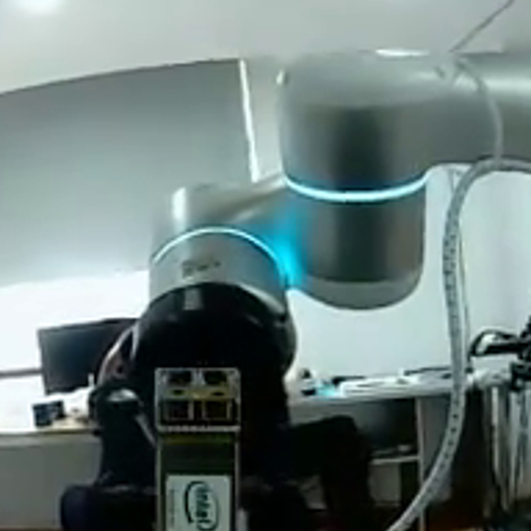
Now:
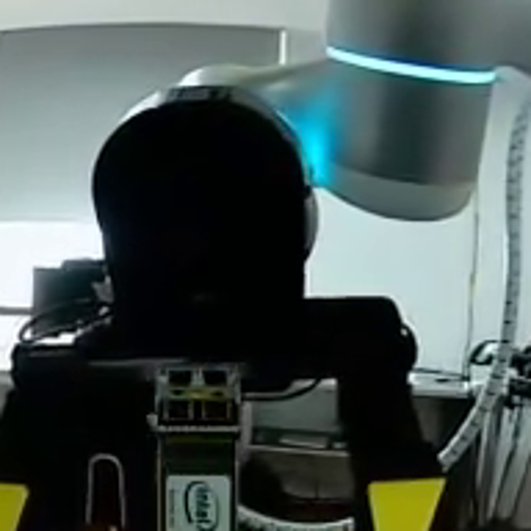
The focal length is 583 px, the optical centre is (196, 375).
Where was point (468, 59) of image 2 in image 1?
[401, 174]
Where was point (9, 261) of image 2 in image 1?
[12, 324]
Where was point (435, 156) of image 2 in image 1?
[385, 255]
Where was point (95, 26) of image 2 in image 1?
[59, 83]
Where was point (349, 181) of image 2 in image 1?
[317, 285]
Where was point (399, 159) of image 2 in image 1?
[356, 263]
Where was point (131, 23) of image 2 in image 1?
[93, 75]
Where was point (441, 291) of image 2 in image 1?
[432, 290]
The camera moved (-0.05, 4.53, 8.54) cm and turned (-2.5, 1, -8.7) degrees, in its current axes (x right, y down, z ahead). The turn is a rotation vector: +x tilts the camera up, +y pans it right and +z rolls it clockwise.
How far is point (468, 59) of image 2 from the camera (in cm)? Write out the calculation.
Same point in image 1: (401, 174)
Lens distortion: too large to triangulate
Depth ~ 24.3 cm
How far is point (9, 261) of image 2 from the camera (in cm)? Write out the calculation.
Same point in image 1: (12, 324)
Lens distortion: too large to triangulate
Depth ~ 295.6 cm
